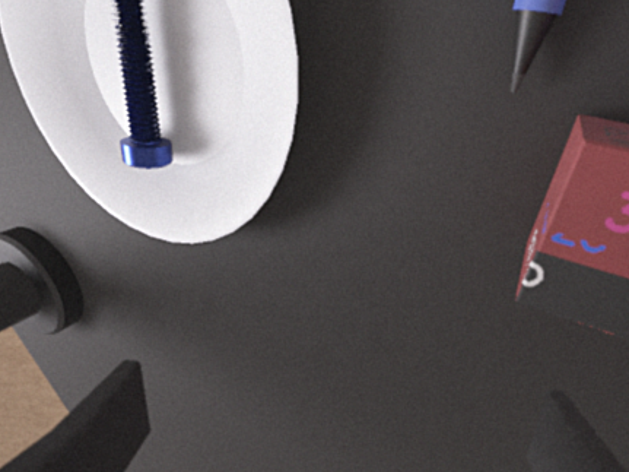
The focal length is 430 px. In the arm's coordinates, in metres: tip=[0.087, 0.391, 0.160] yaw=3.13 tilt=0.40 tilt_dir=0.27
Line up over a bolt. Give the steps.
Bolt: at (137, 81)
Where the gripper would land: (442, 251)
Gap right in the image ~ -0.153 m
Gap up in the image ~ 0.059 m
Image right, in the arm's axes = (cos(yaw), sin(yaw)) = (cos(3.13), sin(3.13)) = (-1.000, 0.012)
Image up, in the arm's axes = (-sin(yaw), cos(yaw)) = (-0.012, -1.000)
Move = gap right * image right + gap up * image up = -0.153 * (-1.000, 0.012) + 0.059 * (-0.012, -1.000) = (0.152, -0.061) m
Goal = tip + move = (0.087, 0.391) + (0.152, -0.061) = (0.239, 0.330) m
Distance to move = sqrt(0.152**2 + (-0.061)**2) = 0.164 m
Lined up before moving (within 0.02 m)? 0.164 >= 0.02, so no
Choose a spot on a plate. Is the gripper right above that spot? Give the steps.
Plate: at (191, 32)
Where the gripper would land: (442, 251)
Gap right in the image ~ -0.131 m
Gap up in the image ~ 0.080 m
Image right, in the arm's axes = (cos(yaw), sin(yaw)) = (cos(3.13), sin(3.13)) = (-1.000, 0.012)
Image up, in the arm's axes = (-sin(yaw), cos(yaw)) = (-0.012, -1.000)
Move = gap right * image right + gap up * image up = -0.131 * (-1.000, 0.012) + 0.080 * (-0.012, -1.000) = (0.130, -0.082) m
Goal = tip + move = (0.087, 0.391) + (0.130, -0.082) = (0.217, 0.309) m
Distance to move = sqrt(0.130**2 + (-0.082)**2) = 0.154 m
Lined up (within 0.02 m)? 0.154 >= 0.02, so no
